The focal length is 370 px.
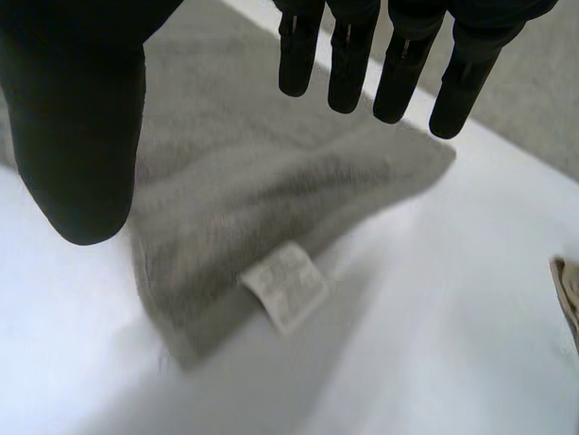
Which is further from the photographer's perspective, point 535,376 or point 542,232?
point 542,232

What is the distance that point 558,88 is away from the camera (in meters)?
0.504

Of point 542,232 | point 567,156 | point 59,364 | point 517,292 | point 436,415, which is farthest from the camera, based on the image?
point 567,156

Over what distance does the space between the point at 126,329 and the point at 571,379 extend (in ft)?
0.924

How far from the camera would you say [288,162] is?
0.296 m

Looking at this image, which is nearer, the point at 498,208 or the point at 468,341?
the point at 468,341

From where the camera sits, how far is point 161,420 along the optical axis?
0.153 metres

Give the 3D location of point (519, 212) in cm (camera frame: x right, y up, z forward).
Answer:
(24.4, 0.6, 39.4)

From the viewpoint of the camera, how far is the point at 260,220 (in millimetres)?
244

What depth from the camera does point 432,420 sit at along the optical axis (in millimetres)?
195

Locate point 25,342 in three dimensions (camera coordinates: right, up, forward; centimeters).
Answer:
(-11.2, -5.3, 15.5)

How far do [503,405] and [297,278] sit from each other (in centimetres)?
14.2

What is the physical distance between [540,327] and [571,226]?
0.665ft

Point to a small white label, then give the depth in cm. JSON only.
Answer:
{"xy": [287, 286], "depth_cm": 21.7}

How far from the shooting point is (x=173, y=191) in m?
0.235

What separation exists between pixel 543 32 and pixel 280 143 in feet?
1.396

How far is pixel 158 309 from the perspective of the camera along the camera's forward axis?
18.3 centimetres

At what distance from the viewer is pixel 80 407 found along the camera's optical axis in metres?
0.147
